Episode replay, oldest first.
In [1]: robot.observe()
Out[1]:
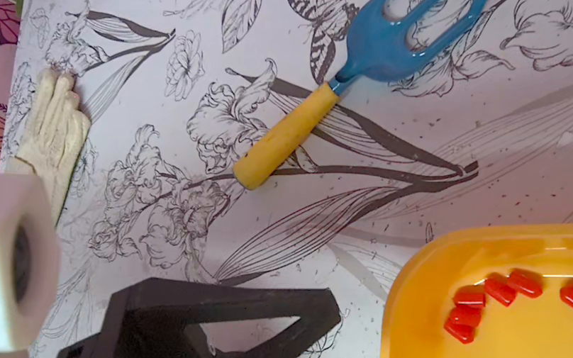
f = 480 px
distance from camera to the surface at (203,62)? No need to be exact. 48 cm
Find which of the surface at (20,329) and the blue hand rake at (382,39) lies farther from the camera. The blue hand rake at (382,39)
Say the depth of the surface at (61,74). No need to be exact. 61 cm
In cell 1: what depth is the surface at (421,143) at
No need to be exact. 33 cm
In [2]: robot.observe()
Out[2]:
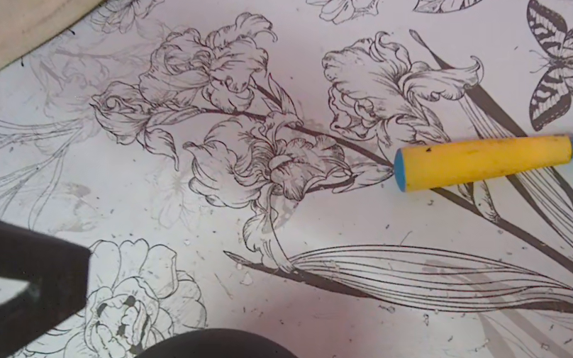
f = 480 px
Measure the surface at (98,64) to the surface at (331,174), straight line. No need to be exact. 20 cm
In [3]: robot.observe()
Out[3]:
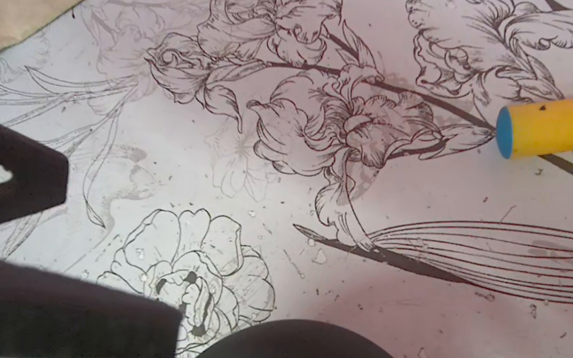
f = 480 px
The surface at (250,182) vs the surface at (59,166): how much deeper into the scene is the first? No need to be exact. 13 cm
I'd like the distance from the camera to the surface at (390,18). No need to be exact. 30 cm
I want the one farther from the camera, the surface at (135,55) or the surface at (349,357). The surface at (135,55)
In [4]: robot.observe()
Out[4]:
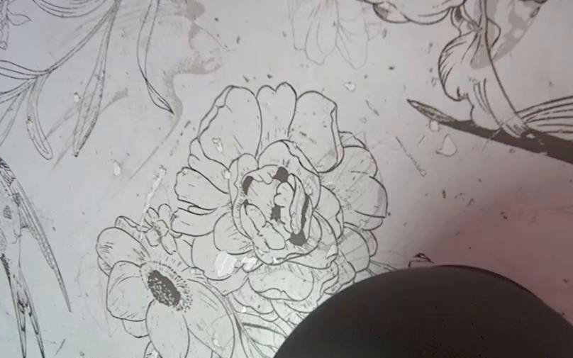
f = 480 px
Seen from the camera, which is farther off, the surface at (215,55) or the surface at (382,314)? The surface at (215,55)
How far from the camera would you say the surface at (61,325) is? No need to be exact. 30 cm
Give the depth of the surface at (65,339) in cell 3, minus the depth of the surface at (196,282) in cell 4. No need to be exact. -18 cm
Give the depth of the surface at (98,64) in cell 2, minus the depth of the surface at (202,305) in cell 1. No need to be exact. 20 cm
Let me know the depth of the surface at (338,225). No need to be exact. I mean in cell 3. 26 cm
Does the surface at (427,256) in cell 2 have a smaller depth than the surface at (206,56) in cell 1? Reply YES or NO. YES
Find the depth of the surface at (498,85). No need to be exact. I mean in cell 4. 18 cm
